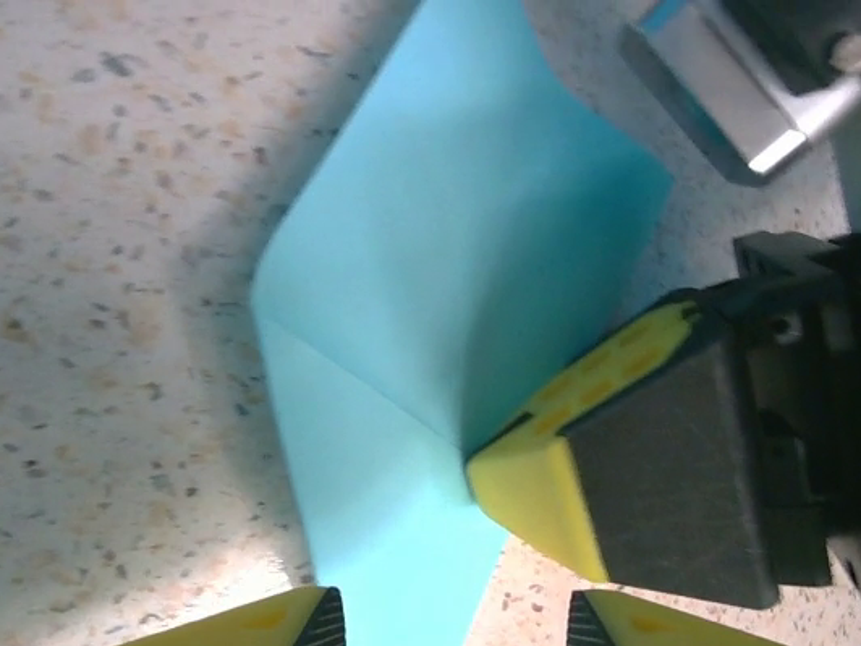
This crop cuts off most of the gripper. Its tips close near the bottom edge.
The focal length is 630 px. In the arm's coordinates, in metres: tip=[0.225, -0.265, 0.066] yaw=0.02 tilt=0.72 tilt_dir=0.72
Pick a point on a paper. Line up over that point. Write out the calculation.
Paper: pixel (432, 292)
Spot straight below the gripper: (320, 536)
Gap right in the image ≈ 0.030 m
Gap up in the image ≈ 0.055 m
Image right, in the arm's axes = (cos(yaw), sin(yaw)) = (cos(0.02), sin(0.02)) = (1.000, 0.020)
Image up, in the arm's axes = (-sin(yaw), cos(yaw)) = (-0.020, 1.000)
Move = gap right × image right + gap up × image up = 0.030 × (1.000, 0.020) + 0.055 × (-0.020, 1.000) = (0.029, 0.056) m
Target = tip + move = (0.225, -0.265) + (0.029, 0.056) = (0.254, -0.209) m
Distance to move = √(0.029² + 0.056²) = 0.063 m
Lined up before the move (within 0.02 m)? 0.063 ≥ 0.02, so no
